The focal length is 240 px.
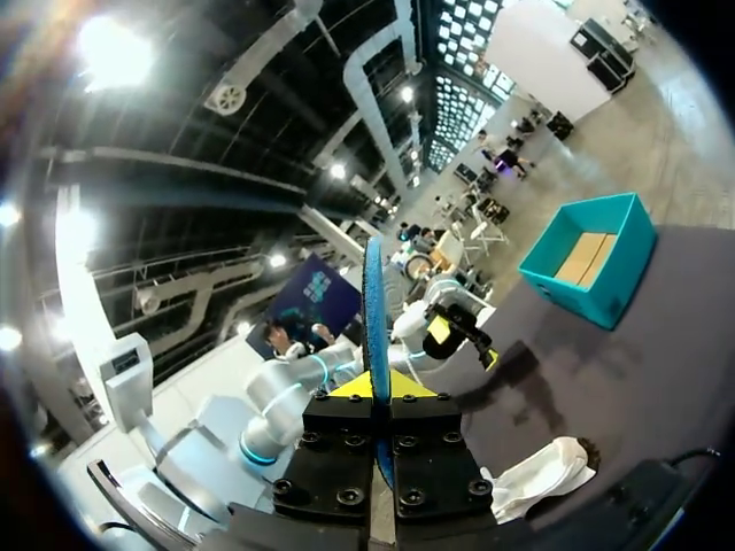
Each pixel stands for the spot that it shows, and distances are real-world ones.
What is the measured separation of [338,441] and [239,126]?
16.897 feet

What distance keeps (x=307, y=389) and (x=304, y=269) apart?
1.59 m

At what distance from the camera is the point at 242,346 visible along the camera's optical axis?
3283mm

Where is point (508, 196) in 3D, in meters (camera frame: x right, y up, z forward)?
(3.022, 2.075, 5.052)

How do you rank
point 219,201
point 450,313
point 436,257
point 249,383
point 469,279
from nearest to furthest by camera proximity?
point 450,313 → point 249,383 → point 436,257 → point 469,279 → point 219,201

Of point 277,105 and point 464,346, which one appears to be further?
point 277,105

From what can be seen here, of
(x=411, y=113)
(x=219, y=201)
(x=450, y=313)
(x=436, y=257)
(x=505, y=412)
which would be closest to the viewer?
(x=450, y=313)

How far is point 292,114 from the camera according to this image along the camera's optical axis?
3.95 meters

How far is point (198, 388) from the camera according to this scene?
7.133 ft

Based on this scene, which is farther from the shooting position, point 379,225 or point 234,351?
point 379,225

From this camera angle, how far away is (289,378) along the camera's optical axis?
495mm

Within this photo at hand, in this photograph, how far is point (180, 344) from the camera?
4.39 m

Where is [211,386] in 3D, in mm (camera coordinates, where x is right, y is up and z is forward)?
(-2226, -1349, 2345)

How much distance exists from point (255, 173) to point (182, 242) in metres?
2.21

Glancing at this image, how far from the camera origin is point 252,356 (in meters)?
3.24

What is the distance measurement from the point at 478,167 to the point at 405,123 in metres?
2.77

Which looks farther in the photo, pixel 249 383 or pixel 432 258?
pixel 432 258

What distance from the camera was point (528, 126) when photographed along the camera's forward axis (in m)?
5.04

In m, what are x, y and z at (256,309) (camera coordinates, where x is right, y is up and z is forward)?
(-3.873, -0.824, 6.655)

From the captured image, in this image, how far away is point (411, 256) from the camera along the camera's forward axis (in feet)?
11.14

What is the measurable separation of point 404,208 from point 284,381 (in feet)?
22.65

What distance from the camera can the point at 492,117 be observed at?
5554 millimetres

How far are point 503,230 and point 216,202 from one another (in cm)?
564.1
